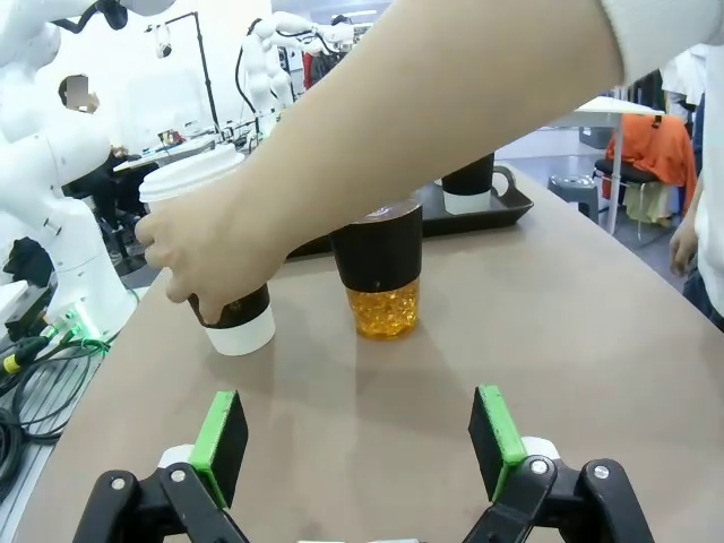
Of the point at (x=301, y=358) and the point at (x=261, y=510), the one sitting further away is the point at (x=301, y=358).
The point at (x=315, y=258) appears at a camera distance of 0.493 metres.
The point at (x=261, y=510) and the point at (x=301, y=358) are 0.143 metres apart.
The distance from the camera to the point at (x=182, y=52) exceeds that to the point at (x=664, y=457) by 1.910 metres.
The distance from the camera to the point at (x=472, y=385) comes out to 0.281 metres.
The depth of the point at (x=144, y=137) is 1.970 metres.
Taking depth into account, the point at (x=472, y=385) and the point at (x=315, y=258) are 0.272 metres apart.
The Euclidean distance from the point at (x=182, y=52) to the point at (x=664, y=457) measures 2.786 metres.
